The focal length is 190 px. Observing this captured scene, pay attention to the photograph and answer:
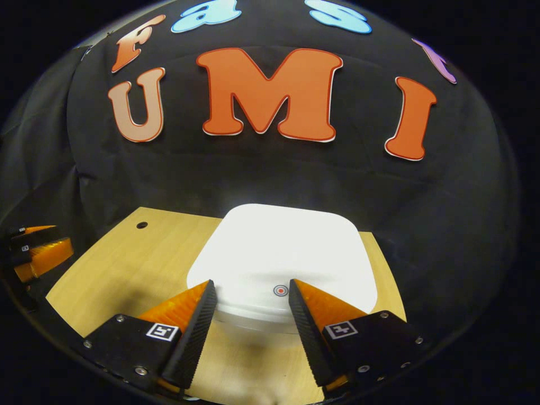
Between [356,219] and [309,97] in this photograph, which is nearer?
[309,97]

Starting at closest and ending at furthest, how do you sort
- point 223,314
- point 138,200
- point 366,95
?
1. point 223,314
2. point 366,95
3. point 138,200

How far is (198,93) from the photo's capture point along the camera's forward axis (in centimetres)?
35.7

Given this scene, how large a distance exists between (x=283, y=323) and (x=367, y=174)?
0.479 m

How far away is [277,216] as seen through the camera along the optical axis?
274mm

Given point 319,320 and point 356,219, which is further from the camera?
point 356,219

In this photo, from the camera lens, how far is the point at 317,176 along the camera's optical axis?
0.491 m

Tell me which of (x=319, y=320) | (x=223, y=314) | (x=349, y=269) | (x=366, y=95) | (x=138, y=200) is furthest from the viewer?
(x=138, y=200)

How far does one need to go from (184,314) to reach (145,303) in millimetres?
393

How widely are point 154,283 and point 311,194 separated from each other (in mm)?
535

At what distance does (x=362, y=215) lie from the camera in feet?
1.842

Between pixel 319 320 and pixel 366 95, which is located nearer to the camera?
pixel 319 320

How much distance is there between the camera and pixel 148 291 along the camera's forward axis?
0.335 m

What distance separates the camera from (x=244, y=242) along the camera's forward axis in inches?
8.41

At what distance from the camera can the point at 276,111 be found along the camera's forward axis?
379 mm

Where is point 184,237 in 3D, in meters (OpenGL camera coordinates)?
(-0.283, -0.134, -0.543)

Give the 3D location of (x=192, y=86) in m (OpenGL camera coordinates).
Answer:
(-0.189, 0.345, -0.343)

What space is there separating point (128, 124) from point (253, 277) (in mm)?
657

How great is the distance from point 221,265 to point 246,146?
37.3 cm

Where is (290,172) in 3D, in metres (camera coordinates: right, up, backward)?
(0.058, 0.093, -0.493)

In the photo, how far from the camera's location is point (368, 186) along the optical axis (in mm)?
486

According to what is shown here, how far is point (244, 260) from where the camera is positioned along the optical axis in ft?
0.605

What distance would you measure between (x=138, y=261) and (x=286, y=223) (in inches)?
19.07
